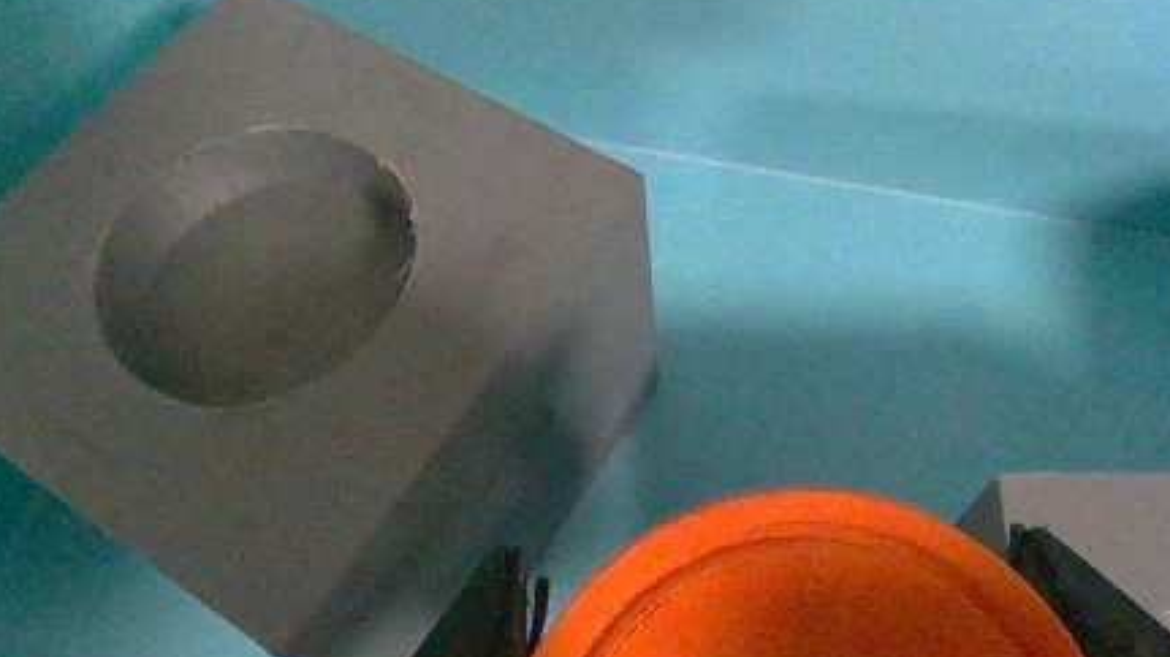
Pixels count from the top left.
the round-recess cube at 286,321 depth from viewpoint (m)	0.18
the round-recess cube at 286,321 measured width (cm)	12
